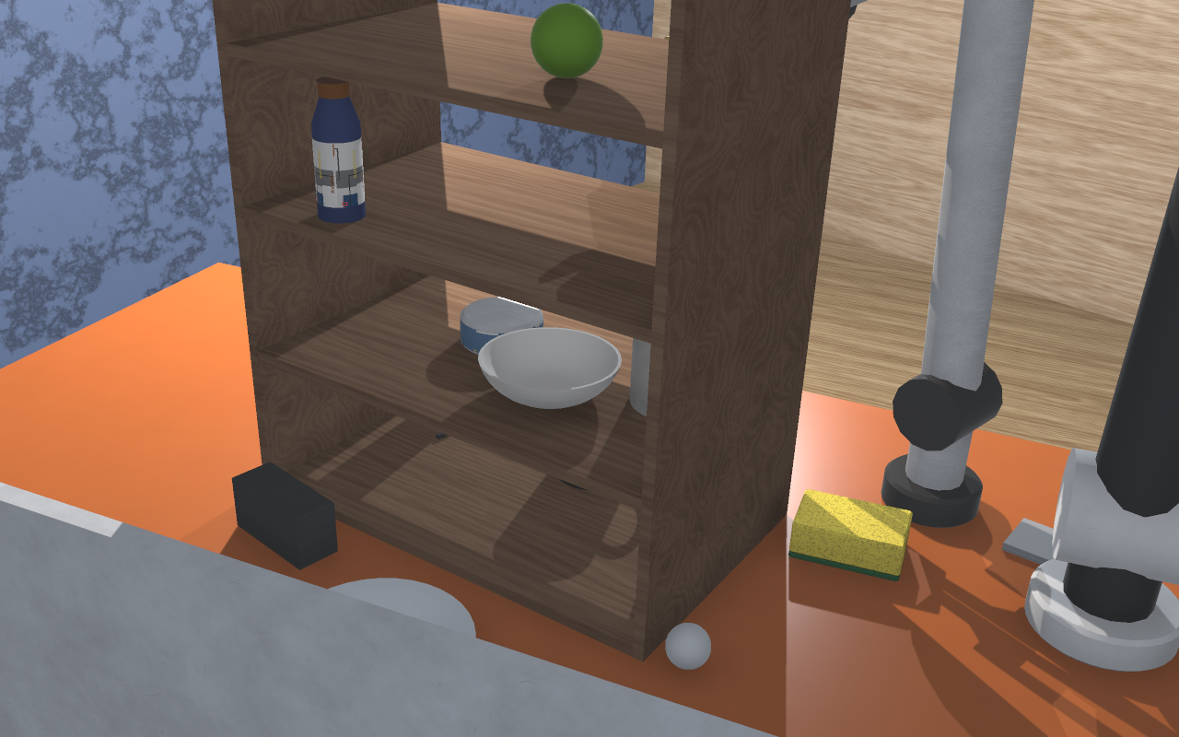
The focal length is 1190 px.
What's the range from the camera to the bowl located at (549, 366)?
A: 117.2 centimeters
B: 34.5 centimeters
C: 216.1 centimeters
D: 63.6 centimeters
A
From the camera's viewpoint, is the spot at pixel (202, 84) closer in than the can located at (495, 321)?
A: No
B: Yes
A
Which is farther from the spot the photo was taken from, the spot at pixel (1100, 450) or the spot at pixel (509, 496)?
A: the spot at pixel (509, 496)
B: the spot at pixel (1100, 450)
A
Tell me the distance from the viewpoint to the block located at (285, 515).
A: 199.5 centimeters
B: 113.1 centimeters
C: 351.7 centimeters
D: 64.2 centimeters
B
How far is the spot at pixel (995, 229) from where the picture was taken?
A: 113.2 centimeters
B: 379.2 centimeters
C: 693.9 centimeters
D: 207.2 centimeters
A
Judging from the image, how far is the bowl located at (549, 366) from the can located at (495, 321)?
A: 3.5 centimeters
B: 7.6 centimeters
B
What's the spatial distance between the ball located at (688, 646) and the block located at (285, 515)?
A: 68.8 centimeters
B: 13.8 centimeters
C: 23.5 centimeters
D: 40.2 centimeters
D
